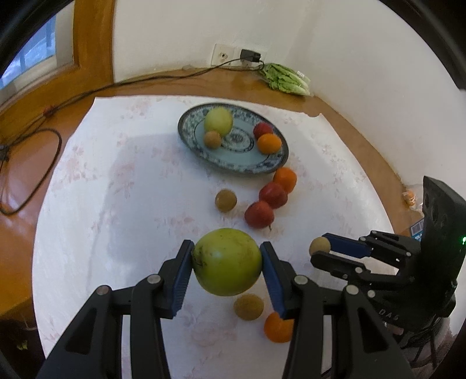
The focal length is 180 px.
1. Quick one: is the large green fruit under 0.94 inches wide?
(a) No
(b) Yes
a
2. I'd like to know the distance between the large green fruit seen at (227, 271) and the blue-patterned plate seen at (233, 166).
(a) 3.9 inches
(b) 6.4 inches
b
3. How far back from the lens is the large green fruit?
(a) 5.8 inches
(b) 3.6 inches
b
